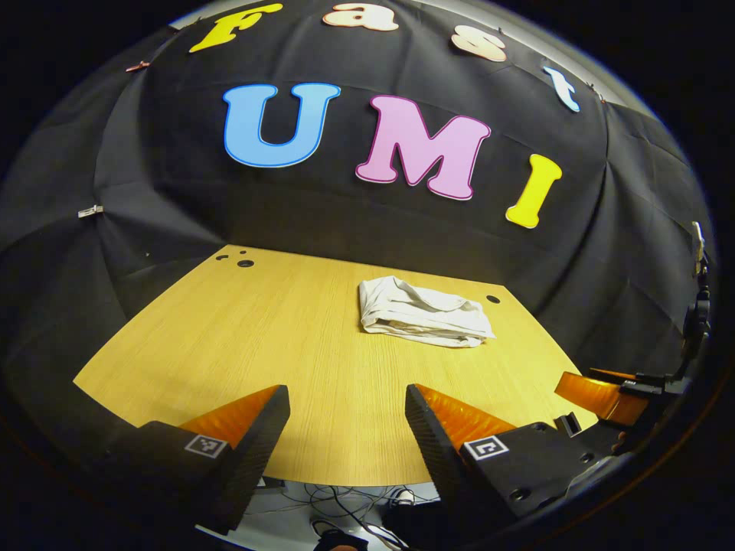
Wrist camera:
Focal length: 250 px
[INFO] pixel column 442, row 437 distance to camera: 0.085 m.
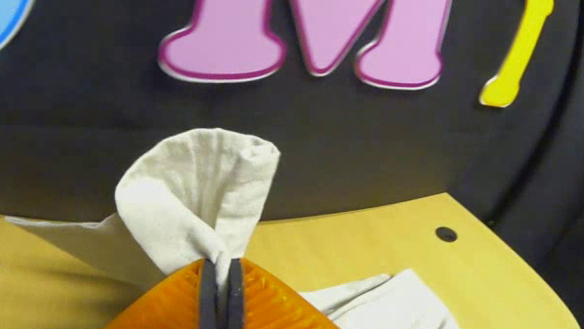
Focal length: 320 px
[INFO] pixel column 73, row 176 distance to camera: 0.320 m.
